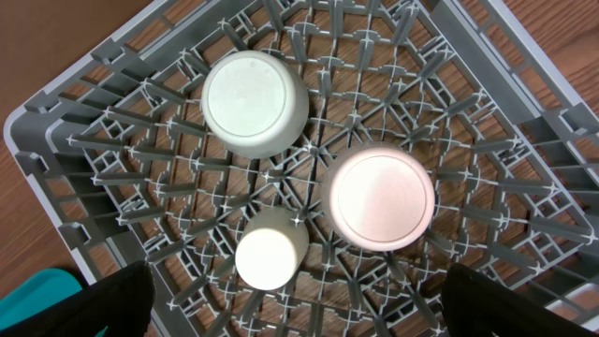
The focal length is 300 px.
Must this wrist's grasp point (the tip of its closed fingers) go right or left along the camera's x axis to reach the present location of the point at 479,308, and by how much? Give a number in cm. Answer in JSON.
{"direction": "right", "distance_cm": 4.7}

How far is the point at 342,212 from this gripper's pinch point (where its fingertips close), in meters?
0.201

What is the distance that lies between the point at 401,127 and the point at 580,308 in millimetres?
255

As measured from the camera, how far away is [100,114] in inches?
16.28

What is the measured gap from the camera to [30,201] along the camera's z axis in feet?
1.433

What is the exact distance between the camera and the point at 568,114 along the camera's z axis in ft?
0.927

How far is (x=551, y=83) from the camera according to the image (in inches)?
10.60

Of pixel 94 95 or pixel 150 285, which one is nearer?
pixel 150 285

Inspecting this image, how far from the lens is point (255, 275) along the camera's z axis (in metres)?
0.274

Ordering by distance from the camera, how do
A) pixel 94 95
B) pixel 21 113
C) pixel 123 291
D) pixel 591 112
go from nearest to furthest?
pixel 123 291, pixel 591 112, pixel 21 113, pixel 94 95

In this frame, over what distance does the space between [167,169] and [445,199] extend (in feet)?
1.165

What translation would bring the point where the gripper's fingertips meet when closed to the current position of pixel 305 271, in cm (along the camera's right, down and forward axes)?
(1.1, 9.5, 28.2)

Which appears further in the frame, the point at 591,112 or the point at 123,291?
the point at 591,112

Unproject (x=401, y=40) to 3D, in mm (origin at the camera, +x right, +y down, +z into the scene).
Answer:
(125, -151, 360)

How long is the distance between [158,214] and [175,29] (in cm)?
22.9

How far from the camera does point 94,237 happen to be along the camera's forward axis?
344mm

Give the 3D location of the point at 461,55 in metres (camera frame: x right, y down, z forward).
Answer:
(0.194, -0.131, 0.354)

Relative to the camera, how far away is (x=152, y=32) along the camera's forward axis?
354mm

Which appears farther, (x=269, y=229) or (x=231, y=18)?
(x=231, y=18)

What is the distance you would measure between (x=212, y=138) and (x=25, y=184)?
29.3 centimetres

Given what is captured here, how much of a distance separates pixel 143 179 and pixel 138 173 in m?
0.011

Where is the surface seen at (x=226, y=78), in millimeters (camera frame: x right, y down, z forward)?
(-70, -89, 305)

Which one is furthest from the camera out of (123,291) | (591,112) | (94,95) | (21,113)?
(94,95)

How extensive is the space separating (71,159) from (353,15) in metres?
0.408

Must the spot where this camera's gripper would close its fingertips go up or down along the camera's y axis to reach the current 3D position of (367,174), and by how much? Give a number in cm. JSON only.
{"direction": "up", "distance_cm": 2.8}

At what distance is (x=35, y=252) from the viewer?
0.434 meters

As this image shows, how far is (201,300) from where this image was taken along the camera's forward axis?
391 millimetres
